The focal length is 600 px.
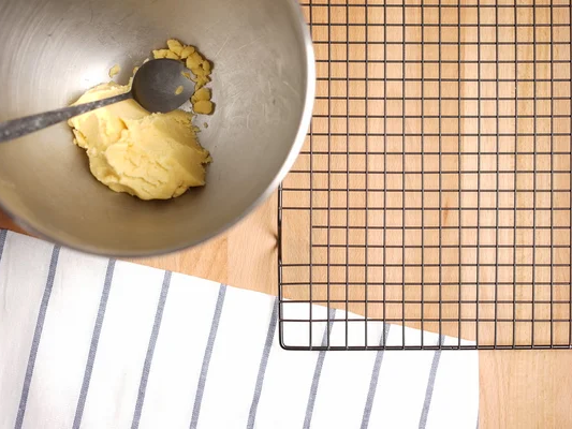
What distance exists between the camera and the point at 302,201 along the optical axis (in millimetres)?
778

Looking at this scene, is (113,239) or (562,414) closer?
(113,239)

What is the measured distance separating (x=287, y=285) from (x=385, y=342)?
148 mm

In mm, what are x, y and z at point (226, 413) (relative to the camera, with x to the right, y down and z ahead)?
(-78, 263, 793)

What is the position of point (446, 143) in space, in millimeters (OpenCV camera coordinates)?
(205, -91, 762)

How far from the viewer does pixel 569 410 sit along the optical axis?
0.78 meters

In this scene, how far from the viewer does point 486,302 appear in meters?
0.76

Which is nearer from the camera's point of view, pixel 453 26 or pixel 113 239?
pixel 113 239

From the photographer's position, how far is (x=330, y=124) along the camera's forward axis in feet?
2.46

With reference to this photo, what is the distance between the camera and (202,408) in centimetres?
79

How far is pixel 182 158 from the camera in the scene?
66cm

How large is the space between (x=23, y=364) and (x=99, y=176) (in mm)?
322

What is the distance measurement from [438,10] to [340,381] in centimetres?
49

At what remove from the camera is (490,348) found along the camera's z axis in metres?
0.75

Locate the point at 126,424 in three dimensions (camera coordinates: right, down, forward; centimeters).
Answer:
(-21, 28, 80)

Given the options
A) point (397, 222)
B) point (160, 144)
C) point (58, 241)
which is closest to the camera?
point (58, 241)

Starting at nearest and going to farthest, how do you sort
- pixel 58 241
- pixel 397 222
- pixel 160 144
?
pixel 58 241
pixel 160 144
pixel 397 222

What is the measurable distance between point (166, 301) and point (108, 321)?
0.08m

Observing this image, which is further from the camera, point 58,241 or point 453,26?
point 453,26

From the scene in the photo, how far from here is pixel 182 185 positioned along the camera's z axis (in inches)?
25.6

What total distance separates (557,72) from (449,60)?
0.14 meters

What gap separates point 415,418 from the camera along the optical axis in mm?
781

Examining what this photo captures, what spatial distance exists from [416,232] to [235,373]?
301 millimetres
